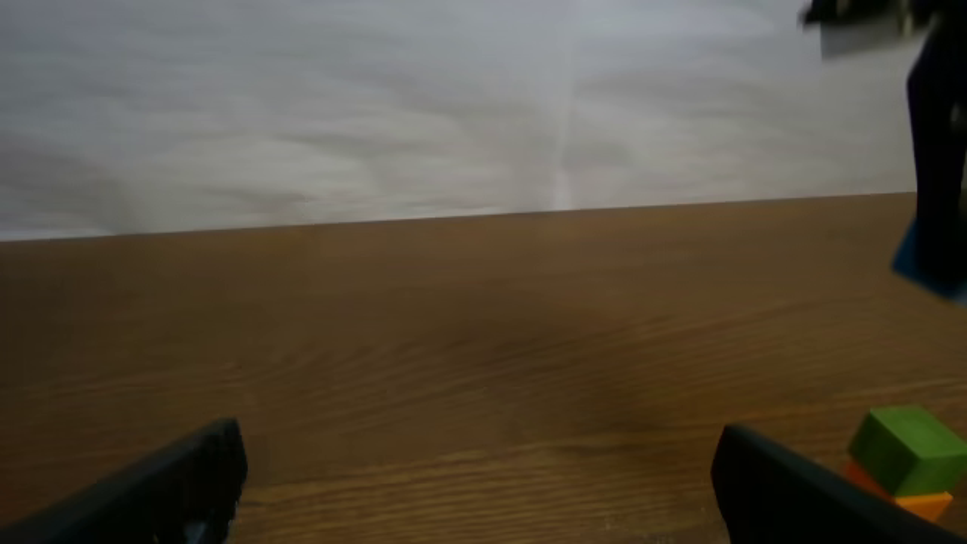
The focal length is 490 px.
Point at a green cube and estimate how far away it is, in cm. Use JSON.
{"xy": [908, 451], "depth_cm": 21.1}
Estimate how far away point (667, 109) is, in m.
0.641
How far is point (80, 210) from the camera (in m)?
0.557
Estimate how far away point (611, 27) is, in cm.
57.7
